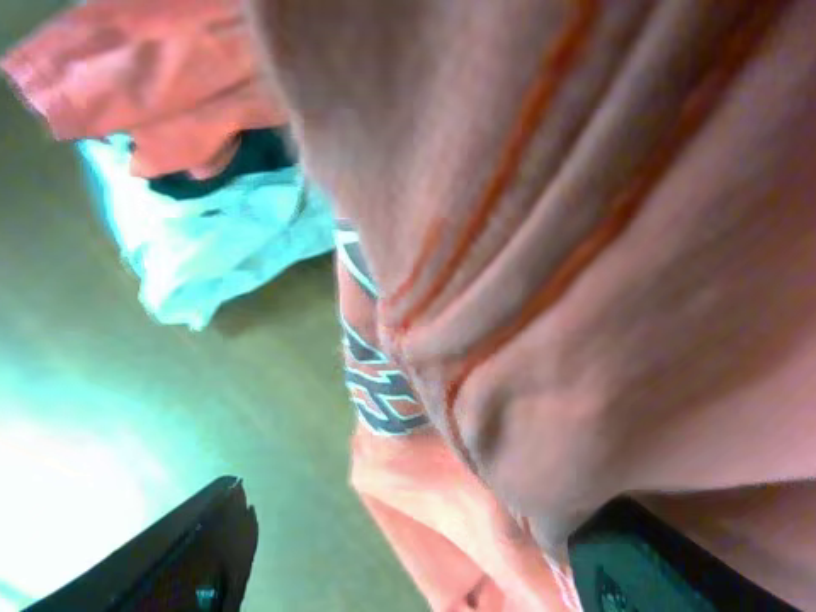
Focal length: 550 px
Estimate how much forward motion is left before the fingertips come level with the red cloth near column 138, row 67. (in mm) 295 millimeters
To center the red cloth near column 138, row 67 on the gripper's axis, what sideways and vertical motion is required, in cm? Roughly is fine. left 17 centimeters and up 6 centimeters
